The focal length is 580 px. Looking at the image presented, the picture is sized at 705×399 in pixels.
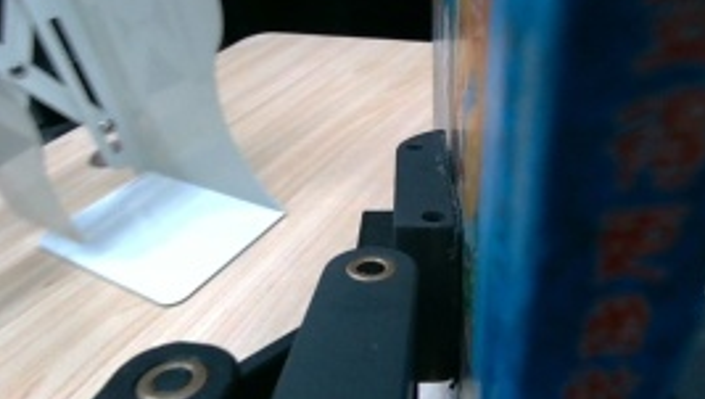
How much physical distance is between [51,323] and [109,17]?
171 mm

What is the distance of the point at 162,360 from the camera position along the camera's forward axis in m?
0.067

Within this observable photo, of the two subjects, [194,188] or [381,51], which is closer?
[194,188]

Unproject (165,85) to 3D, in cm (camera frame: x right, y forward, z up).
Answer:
(-10.7, 35.1, 6.6)

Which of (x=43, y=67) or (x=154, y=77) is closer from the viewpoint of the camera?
(x=154, y=77)

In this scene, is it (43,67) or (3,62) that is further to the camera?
(43,67)

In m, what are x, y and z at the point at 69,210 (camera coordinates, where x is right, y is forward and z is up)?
(-0.186, 0.409, -0.007)

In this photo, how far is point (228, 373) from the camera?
0.064m

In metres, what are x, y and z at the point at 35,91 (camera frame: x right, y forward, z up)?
(-0.187, 0.370, 0.065)

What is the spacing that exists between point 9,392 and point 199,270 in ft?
0.315

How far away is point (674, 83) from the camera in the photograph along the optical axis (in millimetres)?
34

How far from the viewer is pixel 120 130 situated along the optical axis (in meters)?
0.409

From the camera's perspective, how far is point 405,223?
0.089 metres

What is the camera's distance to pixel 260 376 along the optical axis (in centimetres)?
7.4

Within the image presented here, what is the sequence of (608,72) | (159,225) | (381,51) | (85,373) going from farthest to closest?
(381,51), (159,225), (85,373), (608,72)

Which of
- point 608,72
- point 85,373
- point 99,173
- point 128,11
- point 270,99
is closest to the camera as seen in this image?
point 608,72

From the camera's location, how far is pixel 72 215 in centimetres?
40.3

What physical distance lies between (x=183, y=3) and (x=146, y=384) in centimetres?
26.9

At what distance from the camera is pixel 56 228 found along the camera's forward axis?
1.151 feet

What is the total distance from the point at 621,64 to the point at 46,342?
0.325 metres

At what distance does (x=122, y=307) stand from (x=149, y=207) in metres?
0.092

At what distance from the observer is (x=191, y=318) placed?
0.294 metres

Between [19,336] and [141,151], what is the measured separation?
0.486 ft
